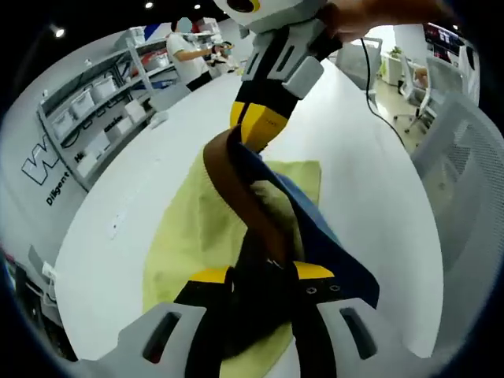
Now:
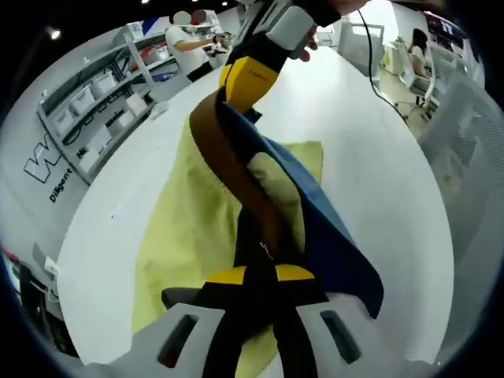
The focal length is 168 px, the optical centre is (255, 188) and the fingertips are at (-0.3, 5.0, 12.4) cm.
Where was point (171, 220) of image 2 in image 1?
[180, 234]
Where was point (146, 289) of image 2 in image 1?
[156, 299]
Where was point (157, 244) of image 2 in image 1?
[167, 257]
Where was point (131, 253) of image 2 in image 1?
[138, 264]
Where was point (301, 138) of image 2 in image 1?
[300, 156]
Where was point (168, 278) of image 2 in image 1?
[178, 289]
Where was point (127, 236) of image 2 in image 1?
[132, 246]
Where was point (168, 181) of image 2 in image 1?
[175, 197]
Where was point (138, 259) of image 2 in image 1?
[147, 270]
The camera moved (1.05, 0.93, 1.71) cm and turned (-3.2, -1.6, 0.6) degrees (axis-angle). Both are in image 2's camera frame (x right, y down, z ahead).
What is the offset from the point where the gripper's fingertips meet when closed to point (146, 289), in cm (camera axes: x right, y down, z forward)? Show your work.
Same point in image 1: (156, 299)
Lens distortion: too large to triangulate
Depth ≈ 14.6 cm
Right of the camera ≈ -13.4 cm
Down from the camera ≈ 12.4 cm
From the fingertips = (right, down, depth) − fingertips = (-13.4, 12.4, 14.6) − (-0.3, 5.0, 12.4) = (-13.1, 7.4, 2.2) cm
Would closing now pinch that exact spot? no
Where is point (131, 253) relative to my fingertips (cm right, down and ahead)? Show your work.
Same point in image 1: (138, 264)
Lens distortion: too large to triangulate
Depth ≈ 19.8 cm
Right of the camera ≈ -19.6 cm
Down from the camera ≈ 10.4 cm
From the fingertips = (right, down, depth) − fingertips = (-19.6, 10.4, 19.8) − (-0.3, 5.0, 12.4) = (-19.3, 5.4, 7.4) cm
Would closing now pinch that exact spot? no
